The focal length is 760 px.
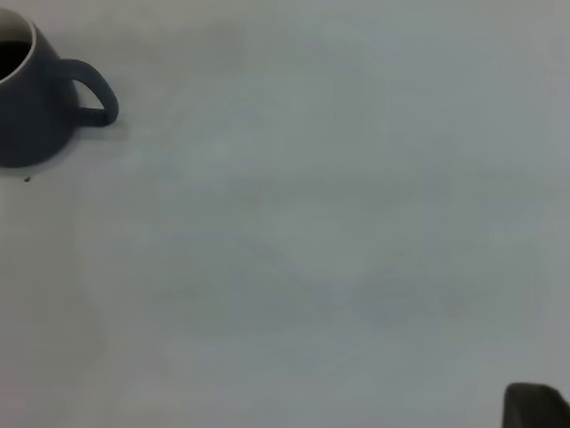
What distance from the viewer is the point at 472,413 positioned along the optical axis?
463 millimetres

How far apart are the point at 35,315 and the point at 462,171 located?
0.314 m

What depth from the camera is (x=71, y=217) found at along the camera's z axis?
0.549 m

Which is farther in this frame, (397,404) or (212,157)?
(212,157)

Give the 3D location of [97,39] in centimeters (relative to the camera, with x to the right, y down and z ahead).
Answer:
(-15.4, -14.4, 63.7)

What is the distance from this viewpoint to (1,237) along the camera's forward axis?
54.3 centimetres

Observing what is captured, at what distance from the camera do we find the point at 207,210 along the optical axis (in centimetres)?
54.7

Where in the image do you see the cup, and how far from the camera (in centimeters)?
[1,91], 51.0 centimeters

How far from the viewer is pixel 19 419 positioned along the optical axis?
0.475 m

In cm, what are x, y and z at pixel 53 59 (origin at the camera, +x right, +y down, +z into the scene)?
(-16.1, -10.8, 54.0)

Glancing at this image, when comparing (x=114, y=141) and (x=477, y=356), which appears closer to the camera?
(x=477, y=356)

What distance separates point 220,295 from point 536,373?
21.1cm

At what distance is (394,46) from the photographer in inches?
24.39

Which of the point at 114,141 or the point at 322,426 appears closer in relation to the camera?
the point at 322,426

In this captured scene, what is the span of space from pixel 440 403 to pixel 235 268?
0.535 ft

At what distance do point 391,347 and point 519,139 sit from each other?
19.6 cm

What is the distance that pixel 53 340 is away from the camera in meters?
0.501

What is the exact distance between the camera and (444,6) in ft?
2.100
